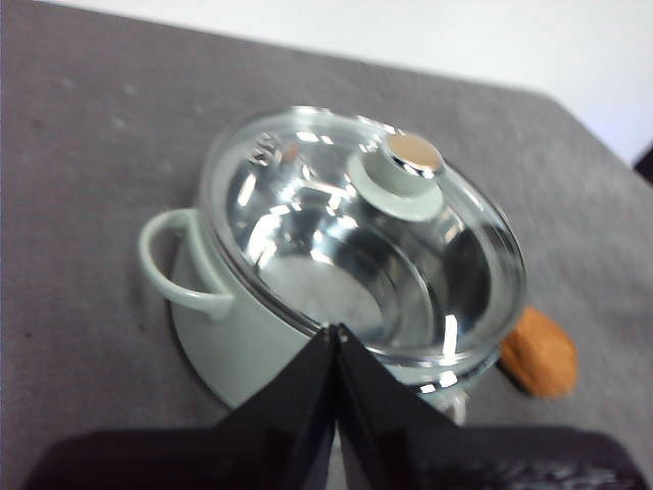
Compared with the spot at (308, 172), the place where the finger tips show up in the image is lower.
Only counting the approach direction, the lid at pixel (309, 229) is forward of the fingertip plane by 0.300m.
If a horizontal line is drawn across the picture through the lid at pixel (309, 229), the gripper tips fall below it.
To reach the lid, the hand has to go left.
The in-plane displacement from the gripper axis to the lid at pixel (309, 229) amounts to 0.023m to the left and 0.067m down.
